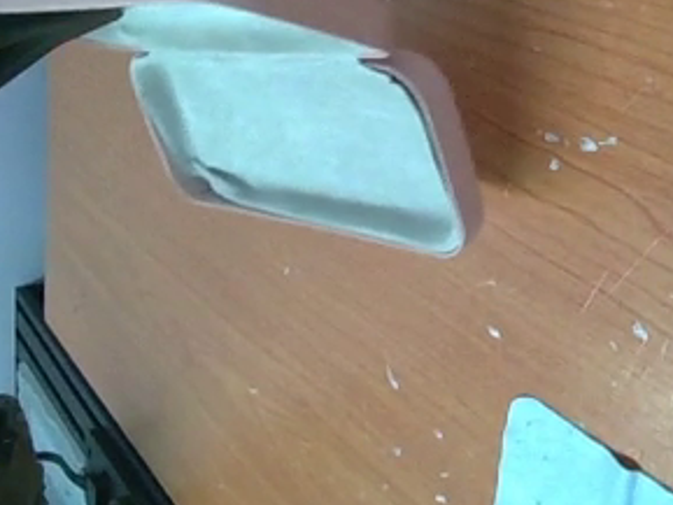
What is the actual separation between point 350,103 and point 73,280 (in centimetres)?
49.5

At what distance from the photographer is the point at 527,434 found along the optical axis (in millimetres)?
327

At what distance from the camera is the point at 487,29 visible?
1.009 feet

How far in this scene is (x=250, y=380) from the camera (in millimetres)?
507

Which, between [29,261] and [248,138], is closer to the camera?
[248,138]

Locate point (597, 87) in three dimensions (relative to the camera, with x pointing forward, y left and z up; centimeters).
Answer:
(27.1, -8.0, 5.0)

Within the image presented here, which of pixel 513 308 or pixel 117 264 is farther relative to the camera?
pixel 117 264

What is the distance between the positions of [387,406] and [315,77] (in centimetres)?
16.2

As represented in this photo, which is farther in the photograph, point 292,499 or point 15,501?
point 292,499

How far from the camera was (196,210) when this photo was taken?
0.532 metres

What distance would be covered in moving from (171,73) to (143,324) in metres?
0.298

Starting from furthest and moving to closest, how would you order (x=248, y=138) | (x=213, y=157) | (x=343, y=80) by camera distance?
(x=213, y=157), (x=248, y=138), (x=343, y=80)

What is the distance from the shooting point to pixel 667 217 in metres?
0.258

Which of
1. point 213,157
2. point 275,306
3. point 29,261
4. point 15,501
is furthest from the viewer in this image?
point 29,261

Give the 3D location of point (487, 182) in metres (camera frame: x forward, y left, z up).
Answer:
(0.322, -0.054, 0.025)

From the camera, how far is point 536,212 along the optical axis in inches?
11.95

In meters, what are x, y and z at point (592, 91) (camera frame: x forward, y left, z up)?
(0.273, -0.079, 0.049)

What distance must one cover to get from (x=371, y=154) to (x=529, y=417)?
0.108m

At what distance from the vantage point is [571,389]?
305mm

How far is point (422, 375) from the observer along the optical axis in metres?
0.374

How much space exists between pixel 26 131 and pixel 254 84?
0.546 m

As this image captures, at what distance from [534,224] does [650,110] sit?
0.064m

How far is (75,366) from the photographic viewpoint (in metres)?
0.770
